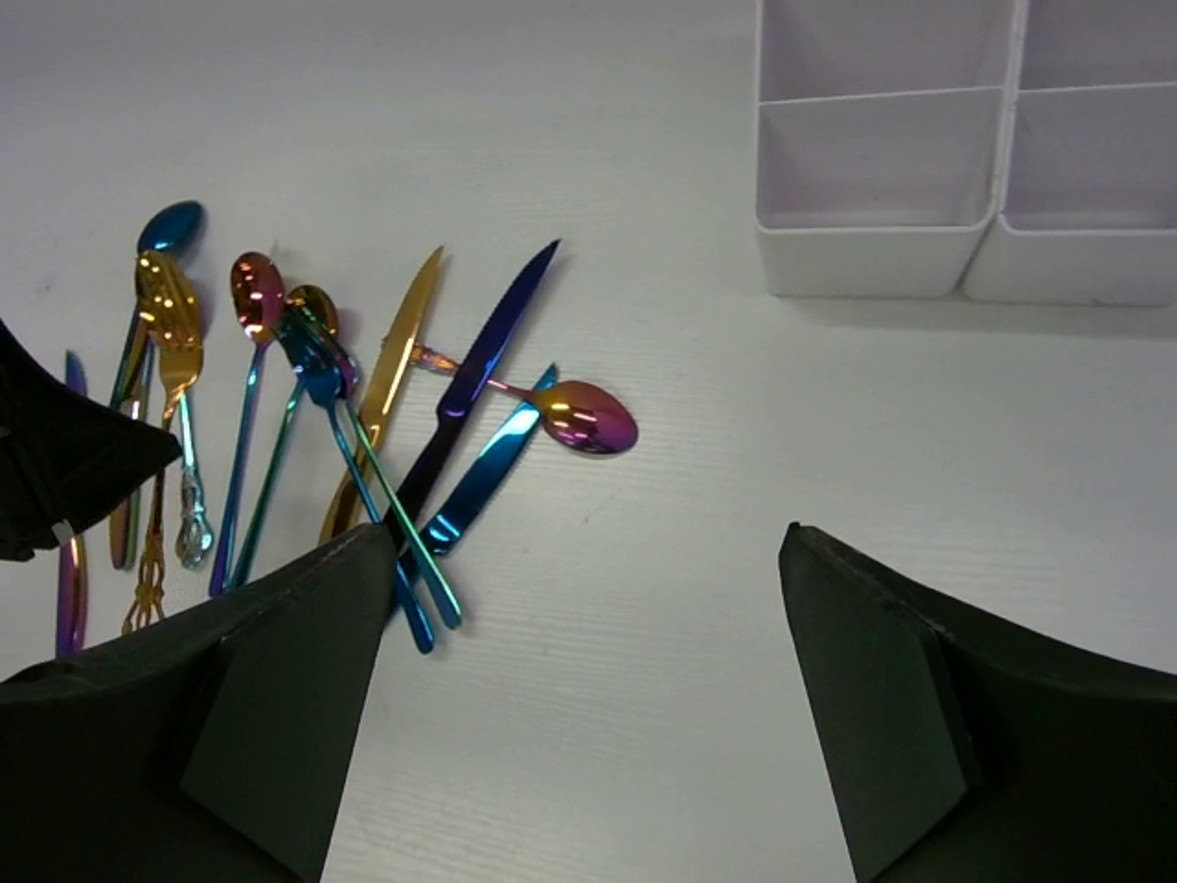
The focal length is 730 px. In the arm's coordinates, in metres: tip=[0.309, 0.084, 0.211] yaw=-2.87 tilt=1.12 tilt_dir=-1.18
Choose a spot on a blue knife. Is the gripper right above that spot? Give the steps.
Blue knife: pixel (455, 405)
Going straight down, the gripper lands at: (697, 589)
Error right in the picture ≈ -0.128 m
Error up in the picture ≈ 0.100 m
Picture right, in the arm's axes = (cos(yaw), sin(yaw)) = (cos(-2.87), sin(-2.87)) = (-0.963, -0.268)
Picture up, in the arm's axes = (-sin(yaw), cos(yaw)) = (0.268, -0.963)
Move = error right · picture right + error up · picture up = -0.128 · (-0.963, -0.268) + 0.100 · (0.268, -0.963) = (0.150, -0.062) m
New position = tip + move = (0.309, 0.084) + (0.150, -0.062) = (0.459, 0.022) m
Length of the move = √(0.150² + (-0.062)²) = 0.162 m
Lined up (within 0.02 m)? 0.162 ≥ 0.02, so no
